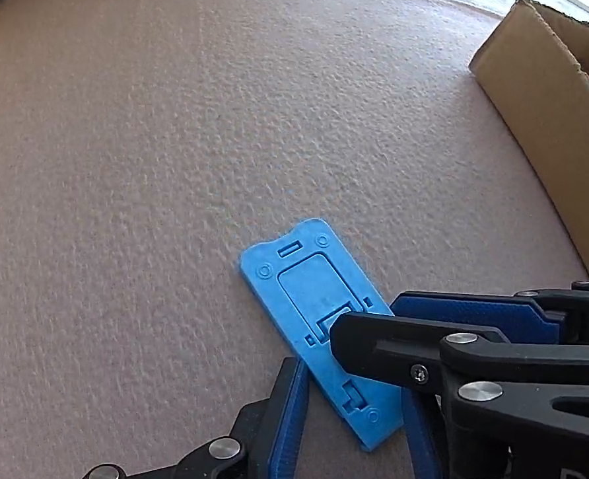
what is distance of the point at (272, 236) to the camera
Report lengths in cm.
14.6 centimetres
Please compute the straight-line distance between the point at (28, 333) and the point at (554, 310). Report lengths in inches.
6.3 inches
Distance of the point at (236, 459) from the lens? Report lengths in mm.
73 millimetres
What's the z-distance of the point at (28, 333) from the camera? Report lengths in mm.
110 millimetres
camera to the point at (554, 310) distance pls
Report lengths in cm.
9.5 centimetres
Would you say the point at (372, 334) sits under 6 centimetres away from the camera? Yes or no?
no
